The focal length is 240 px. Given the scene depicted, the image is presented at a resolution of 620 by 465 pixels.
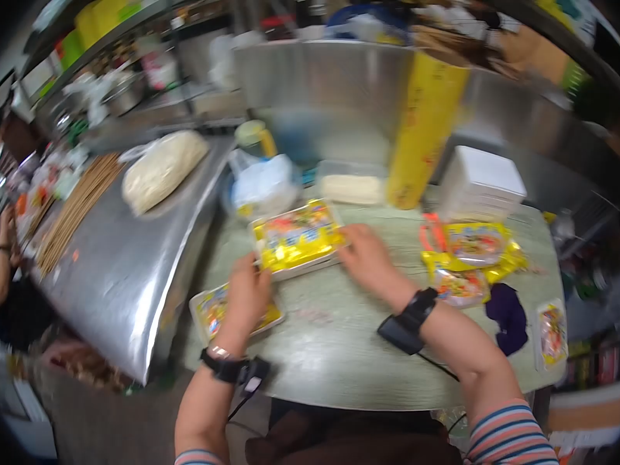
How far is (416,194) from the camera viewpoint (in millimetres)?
496

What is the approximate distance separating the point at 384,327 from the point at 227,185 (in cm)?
41.8

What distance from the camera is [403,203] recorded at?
20.53 inches

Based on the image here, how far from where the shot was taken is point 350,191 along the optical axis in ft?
1.842

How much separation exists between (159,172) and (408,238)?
1.873 feet

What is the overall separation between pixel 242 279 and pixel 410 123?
380 mm

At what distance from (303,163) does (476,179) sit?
1.349 feet

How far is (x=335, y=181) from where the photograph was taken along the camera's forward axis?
568 mm

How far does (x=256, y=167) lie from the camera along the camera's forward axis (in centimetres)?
47.5

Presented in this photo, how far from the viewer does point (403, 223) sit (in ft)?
1.718

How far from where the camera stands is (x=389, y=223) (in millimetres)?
535

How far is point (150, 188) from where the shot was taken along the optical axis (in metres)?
0.426

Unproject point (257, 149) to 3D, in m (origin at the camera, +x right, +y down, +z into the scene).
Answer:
(-0.122, -0.191, 0.516)

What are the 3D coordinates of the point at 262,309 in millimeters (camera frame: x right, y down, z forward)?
(-71, 115, 340)

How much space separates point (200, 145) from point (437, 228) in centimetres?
58.7

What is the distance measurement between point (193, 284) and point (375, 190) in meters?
0.474

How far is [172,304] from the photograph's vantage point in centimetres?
37.4

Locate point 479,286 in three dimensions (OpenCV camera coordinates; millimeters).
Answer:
(351, 112, 395)
